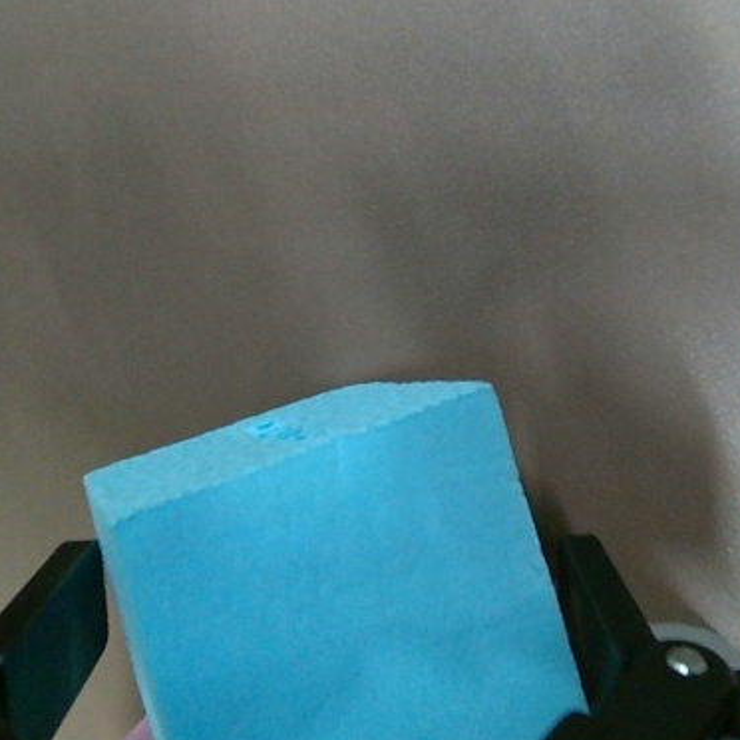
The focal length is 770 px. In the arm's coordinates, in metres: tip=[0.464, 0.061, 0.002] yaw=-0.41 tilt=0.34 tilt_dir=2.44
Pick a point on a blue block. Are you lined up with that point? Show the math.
Blue block: at (333, 587)
Spot straight below the gripper: (334, 549)
Gap right in the picture ≈ 0.019 m
Gap up in the picture ≈ 0.014 m, ignoring height (the point only appears below the landing spot because of the viewpoint)
Picture right, in the arm's axes = (cos(yaw), sin(yaw)) = (cos(-0.41), sin(-0.41)) = (0.917, -0.399)
Picture up, in the arm's axes = (-sin(yaw), cos(yaw)) = (0.399, 0.917)
Move = gap right × picture right + gap up × picture up = 0.019 × (0.917, -0.399) + 0.014 × (0.399, 0.917) = (0.023, 0.005) m
Target = tip + move = (0.464, 0.061) + (0.023, 0.005) = (0.487, 0.066) m
Length of the move = √(0.023² + 0.005²) = 0.024 m
Lined up (within 0.02 m)? 0.024 ≥ 0.02, so no
